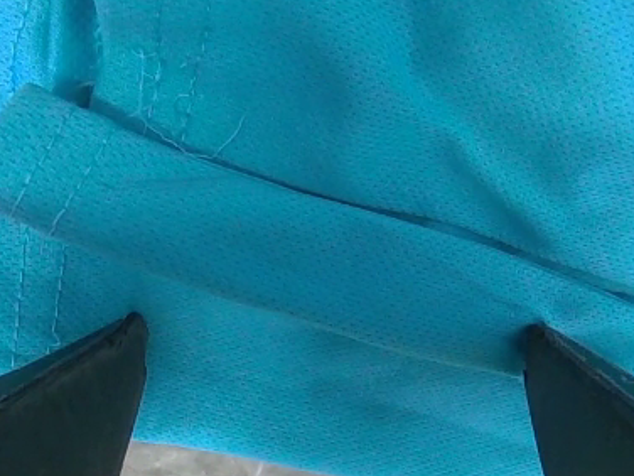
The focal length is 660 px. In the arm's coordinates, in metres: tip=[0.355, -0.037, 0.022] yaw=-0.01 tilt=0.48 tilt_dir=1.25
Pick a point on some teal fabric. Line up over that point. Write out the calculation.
Teal fabric: at (349, 115)
Where the gripper would land: (333, 335)
Gap right in the image ≈ 0.005 m
Gap up in the image ≈ 0.048 m
Image right, in the arm's axes = (cos(yaw), sin(yaw)) = (cos(-0.01), sin(-0.01)) = (1.000, -0.010)
Image up, in the arm's axes = (-sin(yaw), cos(yaw)) = (0.010, 1.000)
Move = gap right * image right + gap up * image up = 0.005 * (1.000, -0.010) + 0.048 * (0.010, 1.000) = (0.005, 0.048) m
Goal = tip + move = (0.355, -0.037) + (0.005, 0.048) = (0.360, 0.011) m
Distance to move = sqrt(0.005^2 + 0.048^2) = 0.048 m
Lined up already (within 0.02 m)? 0.048 >= 0.02, so no
